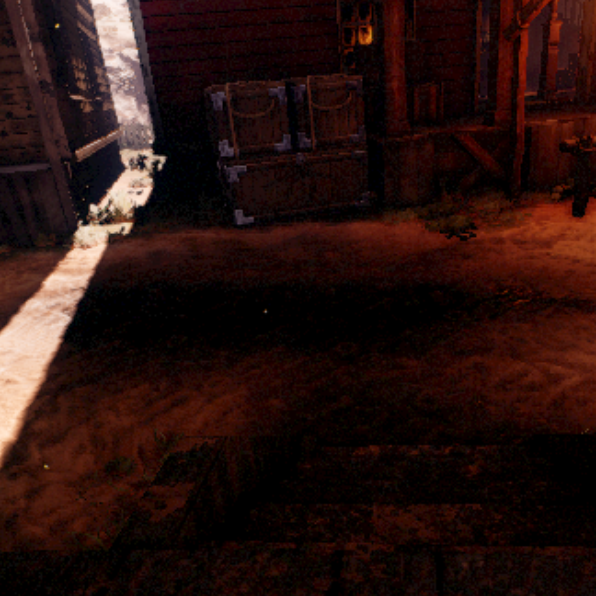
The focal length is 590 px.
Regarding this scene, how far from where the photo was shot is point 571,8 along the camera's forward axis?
2228cm

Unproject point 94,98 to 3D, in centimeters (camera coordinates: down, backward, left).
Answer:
(-458, -1532, 482)

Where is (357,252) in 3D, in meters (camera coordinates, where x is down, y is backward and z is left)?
(-0.46, -6.80, -0.69)

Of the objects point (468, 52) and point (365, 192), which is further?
point (468, 52)

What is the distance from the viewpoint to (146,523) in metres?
1.15

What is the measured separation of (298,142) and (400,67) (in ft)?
5.49

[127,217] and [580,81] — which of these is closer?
[127,217]

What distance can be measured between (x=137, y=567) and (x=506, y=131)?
9.34 meters

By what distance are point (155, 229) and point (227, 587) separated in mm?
8736

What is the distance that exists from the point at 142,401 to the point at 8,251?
5.94 m

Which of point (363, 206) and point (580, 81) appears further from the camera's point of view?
point (580, 81)

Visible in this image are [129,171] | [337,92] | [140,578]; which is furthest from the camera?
[129,171]

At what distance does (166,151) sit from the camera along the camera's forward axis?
10.8m

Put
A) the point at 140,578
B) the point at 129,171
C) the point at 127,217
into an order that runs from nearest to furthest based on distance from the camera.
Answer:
the point at 140,578
the point at 127,217
the point at 129,171

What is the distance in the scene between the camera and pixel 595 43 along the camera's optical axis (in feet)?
38.6

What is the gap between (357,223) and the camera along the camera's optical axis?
27.2 feet

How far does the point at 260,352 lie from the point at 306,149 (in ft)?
16.6

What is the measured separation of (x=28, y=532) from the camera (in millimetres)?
2552

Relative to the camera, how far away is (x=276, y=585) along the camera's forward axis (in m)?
0.84

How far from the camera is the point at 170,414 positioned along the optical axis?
11.6ft

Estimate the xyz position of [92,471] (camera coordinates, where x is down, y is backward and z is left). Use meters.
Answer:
(0.93, -3.04, 1.07)

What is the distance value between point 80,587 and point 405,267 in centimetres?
539

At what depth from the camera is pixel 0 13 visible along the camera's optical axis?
989 cm
